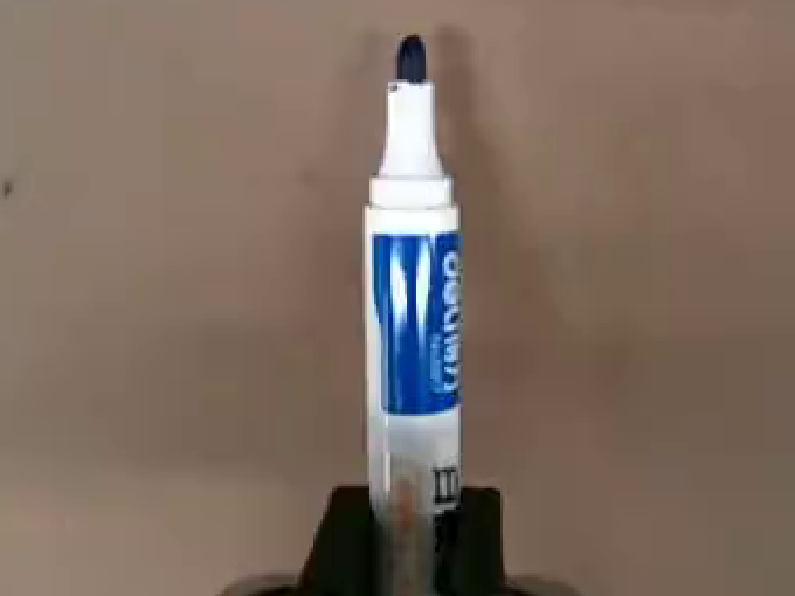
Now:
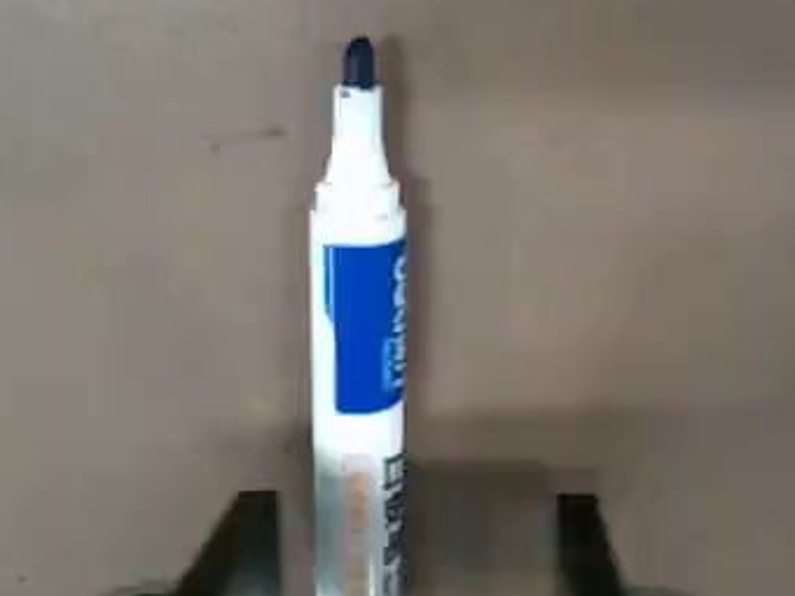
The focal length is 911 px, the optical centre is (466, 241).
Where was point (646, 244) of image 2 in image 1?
[632, 283]
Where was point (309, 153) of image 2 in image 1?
[340, 183]
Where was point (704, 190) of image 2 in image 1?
[687, 242]
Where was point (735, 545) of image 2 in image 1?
[685, 532]
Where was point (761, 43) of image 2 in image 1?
[749, 122]
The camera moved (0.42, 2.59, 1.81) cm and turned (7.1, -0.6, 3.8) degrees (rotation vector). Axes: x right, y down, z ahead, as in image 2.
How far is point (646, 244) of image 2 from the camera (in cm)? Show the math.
Same point in image 1: (632, 283)
Lens distortion: small
Corrected for the turn = (632, 283) rotated by (-7.1, 0.6, -3.8) degrees = (650, 386)
Shift in y = 386 − 244 = 142 px
Pixels from centre = 386 − 241 = 145 px
Depth = (focal length × move down − pixels from centre × move ahead) / shift = (911 × 2.59 − 145 × 1.81) / 142 = (2359.49 − 262.45) / 142 = 2097.04 / 142 = 14.8 cm
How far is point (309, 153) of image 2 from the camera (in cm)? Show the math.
Same point in image 1: (340, 183)
Lens distortion: small
Corrected for the turn = (340, 183) rotated by (-7.1, 0.6, -3.8) degrees = (350, 304)
Shift in y = 304 − 153 = 151 px
Pixels from centre = 304 − 241 = 63 px
Depth = (focal length × move down − pixels from centre × move ahead) / shift = (911 × 2.59 − 63 × 1.81) / 151 = (2359.49 − 114.03) / 151 = 2245.46 / 151 = 14.9 cm
